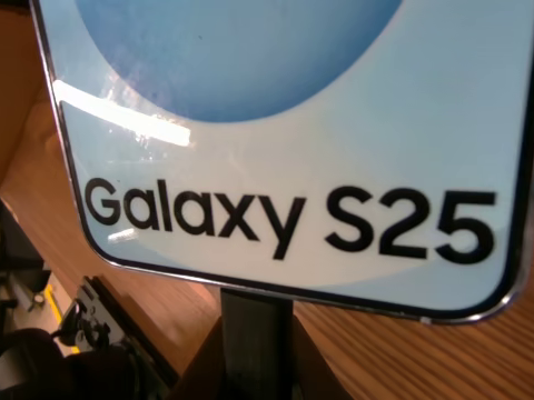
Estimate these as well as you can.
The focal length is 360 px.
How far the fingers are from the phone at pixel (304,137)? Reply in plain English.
The phone at pixel (304,137) sits 0.061 m from the gripper's fingertips.

